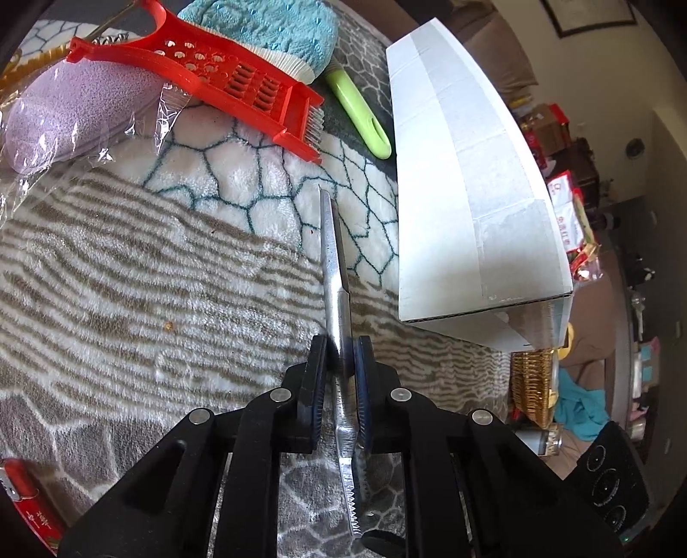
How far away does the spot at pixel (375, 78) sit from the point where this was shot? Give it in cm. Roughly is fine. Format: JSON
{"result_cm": 24}
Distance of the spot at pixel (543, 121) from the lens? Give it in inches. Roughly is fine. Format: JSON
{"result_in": 52}
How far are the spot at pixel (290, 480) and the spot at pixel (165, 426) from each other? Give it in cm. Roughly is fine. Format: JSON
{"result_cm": 6}
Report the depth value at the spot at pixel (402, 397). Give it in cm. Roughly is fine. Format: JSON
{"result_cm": 8}
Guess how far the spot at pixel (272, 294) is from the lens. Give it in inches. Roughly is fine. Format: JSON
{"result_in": 4}
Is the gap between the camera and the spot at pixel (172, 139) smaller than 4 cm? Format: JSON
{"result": false}
